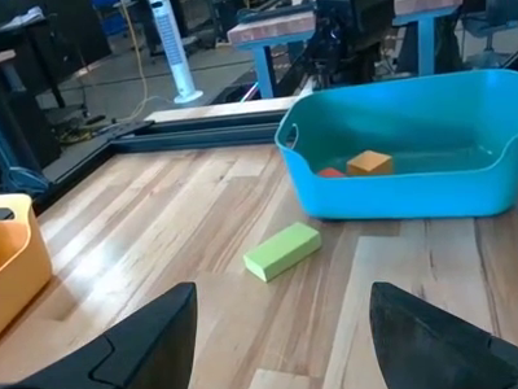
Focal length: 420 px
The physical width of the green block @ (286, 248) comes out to 0.03 metres.
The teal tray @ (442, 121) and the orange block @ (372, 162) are 0.09 metres apart.
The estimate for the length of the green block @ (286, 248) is 0.06 metres.
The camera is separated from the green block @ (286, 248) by 0.34 metres.
